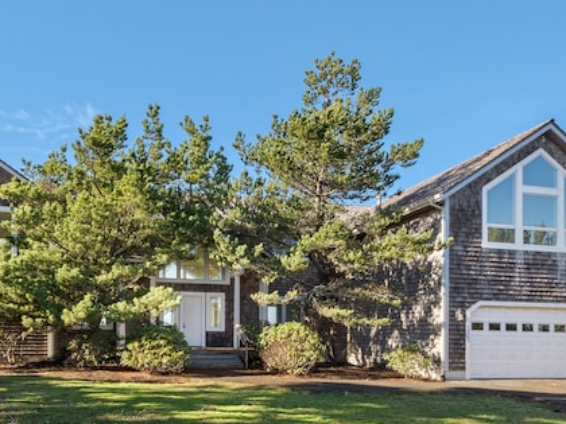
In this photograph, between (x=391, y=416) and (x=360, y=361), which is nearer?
(x=391, y=416)

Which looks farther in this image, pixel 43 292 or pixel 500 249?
pixel 500 249

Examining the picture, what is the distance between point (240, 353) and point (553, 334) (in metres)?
9.54

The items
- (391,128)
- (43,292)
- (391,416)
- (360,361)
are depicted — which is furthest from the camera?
(360,361)

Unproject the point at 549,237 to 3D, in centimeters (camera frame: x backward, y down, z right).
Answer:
(-1648, 78, 777)

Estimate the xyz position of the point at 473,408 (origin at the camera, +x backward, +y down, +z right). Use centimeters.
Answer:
(-1022, 370, 357)

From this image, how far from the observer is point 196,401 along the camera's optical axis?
31.5 feet

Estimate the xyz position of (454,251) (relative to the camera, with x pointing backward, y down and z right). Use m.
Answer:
(-15.65, 1.13, 4.83)

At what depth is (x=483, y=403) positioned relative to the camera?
1106 centimetres

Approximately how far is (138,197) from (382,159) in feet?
23.2

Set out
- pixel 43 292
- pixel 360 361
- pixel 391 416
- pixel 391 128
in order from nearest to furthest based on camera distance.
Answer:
pixel 391 416
pixel 43 292
pixel 391 128
pixel 360 361

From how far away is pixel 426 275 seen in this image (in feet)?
54.0

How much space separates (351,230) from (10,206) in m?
11.1

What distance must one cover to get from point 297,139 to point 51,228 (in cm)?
731

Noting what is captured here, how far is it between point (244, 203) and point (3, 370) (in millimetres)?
8401

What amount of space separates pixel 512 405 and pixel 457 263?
17.4 feet

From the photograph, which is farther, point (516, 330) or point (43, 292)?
point (516, 330)

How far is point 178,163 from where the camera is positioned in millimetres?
15212

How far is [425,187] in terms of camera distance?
1902 centimetres

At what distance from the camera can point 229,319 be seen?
64.3ft

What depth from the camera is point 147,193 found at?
46.8 ft

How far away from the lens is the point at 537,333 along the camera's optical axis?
1632 cm

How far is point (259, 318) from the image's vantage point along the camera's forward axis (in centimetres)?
2051
